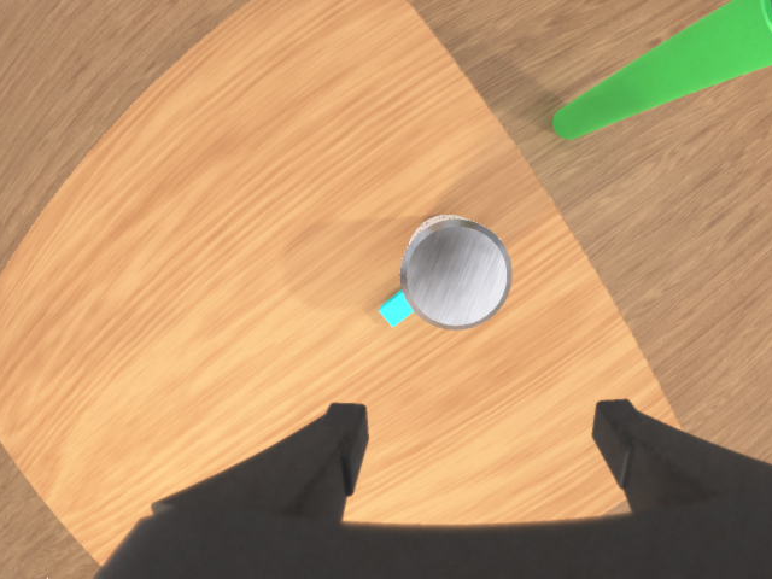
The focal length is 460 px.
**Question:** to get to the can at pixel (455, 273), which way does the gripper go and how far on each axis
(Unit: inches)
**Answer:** left: 0.2 in, up: 0.5 in, forward: 5.9 in

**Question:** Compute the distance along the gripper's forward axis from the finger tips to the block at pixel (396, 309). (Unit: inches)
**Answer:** about 9.8 in

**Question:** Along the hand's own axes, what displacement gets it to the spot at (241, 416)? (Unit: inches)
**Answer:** left: 8.2 in, down: 5.8 in, forward: 10.1 in

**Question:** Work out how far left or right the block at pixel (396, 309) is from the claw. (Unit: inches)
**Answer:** left: 2.0 in

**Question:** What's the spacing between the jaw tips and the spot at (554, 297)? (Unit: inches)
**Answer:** about 11.4 in

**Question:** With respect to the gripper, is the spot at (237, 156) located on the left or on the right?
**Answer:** left

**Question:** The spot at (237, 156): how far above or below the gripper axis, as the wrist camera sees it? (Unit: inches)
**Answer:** up: 3.8 in

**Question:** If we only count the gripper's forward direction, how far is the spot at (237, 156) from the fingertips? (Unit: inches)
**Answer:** about 10.5 in

